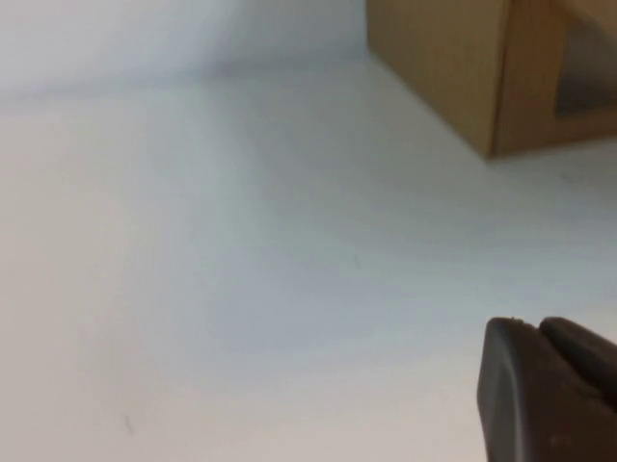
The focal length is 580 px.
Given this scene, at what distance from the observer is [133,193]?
1.310 feet

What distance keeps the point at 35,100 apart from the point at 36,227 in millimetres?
220

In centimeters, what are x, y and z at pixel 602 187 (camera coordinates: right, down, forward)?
(18.4, -3.2, 36.1)

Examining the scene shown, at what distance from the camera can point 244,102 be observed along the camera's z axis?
50.5 centimetres

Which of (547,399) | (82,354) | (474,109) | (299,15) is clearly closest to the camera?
(547,399)

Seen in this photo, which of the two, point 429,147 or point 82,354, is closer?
point 82,354

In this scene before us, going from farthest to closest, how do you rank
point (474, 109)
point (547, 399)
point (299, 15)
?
point (299, 15), point (474, 109), point (547, 399)

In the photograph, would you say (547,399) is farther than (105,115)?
No

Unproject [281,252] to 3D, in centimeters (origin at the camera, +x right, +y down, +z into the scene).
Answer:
(-1.2, 0.8, 33.4)

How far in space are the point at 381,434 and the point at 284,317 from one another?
0.079 meters

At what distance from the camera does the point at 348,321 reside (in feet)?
0.940

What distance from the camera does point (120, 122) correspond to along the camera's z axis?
0.493 meters

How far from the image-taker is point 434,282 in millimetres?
304

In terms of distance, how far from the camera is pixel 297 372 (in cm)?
26.6

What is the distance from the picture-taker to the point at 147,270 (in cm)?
33.1

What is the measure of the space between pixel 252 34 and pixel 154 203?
0.811ft

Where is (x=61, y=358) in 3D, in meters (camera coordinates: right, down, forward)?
(-0.116, 0.058, 0.284)

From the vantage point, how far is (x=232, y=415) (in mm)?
251

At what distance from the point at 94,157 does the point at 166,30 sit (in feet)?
0.553

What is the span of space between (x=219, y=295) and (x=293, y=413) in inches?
3.36

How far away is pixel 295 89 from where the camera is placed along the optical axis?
519mm

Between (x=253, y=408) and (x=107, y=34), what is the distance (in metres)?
0.421

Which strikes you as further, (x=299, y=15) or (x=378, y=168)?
(x=299, y=15)
